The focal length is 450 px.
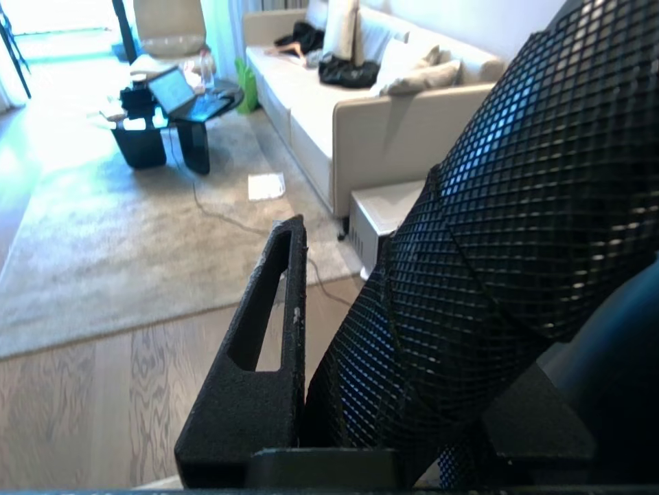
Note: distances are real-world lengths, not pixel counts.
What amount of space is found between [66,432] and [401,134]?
169.2 cm

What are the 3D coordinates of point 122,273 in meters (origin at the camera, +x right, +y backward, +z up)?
(-1.000, -2.085, -0.123)

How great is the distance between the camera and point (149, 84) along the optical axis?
2344 millimetres

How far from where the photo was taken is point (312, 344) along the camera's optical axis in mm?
1619

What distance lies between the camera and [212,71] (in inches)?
127.61

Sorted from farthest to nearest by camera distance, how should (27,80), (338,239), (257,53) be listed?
(27,80) → (257,53) → (338,239)

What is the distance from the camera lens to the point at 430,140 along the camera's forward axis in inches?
77.67

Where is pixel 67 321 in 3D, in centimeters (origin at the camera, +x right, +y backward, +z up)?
(-112.3, -183.6, -31.6)

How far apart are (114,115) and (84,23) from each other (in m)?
3.16

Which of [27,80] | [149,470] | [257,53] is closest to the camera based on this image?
[149,470]

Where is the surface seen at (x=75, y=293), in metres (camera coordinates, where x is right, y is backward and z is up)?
(-1.172, -1.977, -0.213)

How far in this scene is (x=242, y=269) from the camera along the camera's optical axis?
207.5 centimetres

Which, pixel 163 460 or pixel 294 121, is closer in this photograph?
pixel 163 460

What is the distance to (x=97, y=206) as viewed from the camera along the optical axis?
2.59 meters

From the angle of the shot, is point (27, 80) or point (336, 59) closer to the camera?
point (336, 59)

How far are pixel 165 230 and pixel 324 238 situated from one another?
0.87 metres

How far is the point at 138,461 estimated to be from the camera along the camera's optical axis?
134.6cm

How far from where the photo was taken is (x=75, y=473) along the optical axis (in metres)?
1.32

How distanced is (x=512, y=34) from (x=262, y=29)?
2247mm

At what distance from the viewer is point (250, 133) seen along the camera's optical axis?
3.35 metres

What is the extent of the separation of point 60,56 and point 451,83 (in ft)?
15.00

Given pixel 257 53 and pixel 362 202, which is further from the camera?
pixel 257 53

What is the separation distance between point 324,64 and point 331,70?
0.11 m
